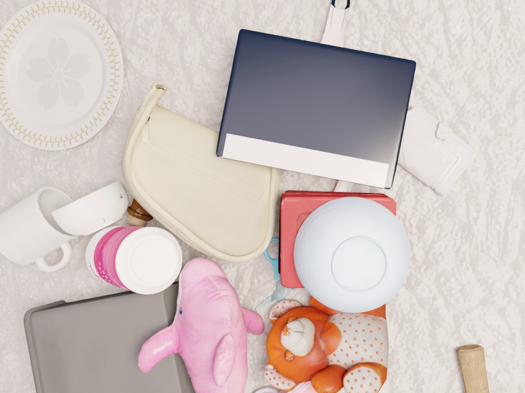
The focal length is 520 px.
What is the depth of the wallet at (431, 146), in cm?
71.6
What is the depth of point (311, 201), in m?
0.662
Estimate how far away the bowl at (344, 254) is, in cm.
62.9
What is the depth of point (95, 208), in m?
0.744
